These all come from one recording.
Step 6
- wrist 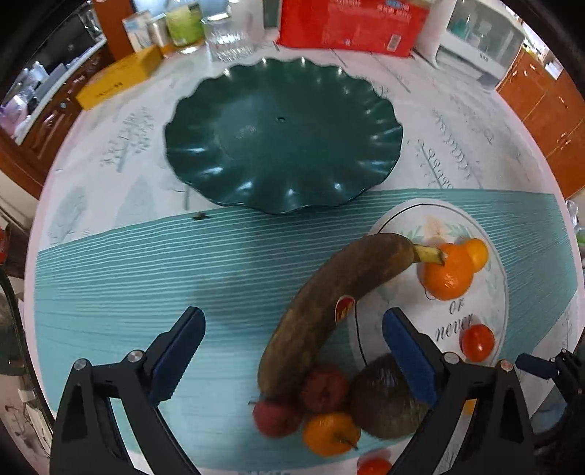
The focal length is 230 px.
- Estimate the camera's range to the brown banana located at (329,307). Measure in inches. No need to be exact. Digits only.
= 5
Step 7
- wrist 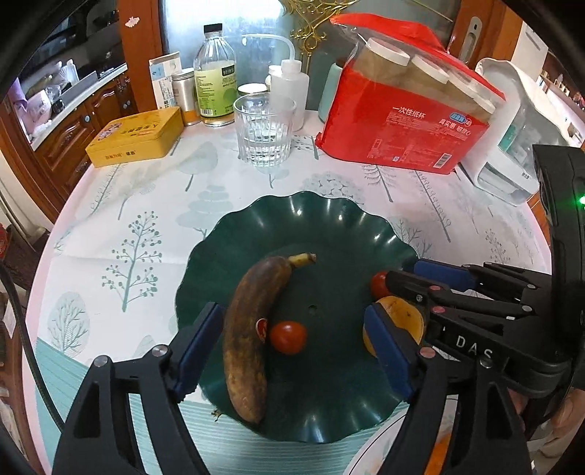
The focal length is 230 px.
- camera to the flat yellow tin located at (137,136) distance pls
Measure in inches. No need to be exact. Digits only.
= 10
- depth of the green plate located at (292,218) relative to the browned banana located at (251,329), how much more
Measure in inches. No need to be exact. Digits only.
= 3
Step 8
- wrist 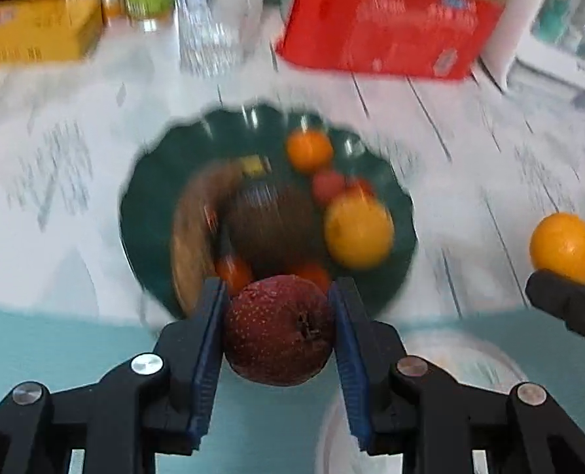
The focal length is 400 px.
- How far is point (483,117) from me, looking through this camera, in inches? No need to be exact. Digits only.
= 19
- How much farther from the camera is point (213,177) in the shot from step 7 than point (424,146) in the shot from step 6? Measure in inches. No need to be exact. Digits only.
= 3
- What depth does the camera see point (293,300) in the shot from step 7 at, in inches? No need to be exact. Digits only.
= 8
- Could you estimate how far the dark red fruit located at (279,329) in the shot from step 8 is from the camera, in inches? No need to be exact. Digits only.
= 4
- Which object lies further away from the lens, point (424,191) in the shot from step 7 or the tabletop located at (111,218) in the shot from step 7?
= point (424,191) in the shot from step 7
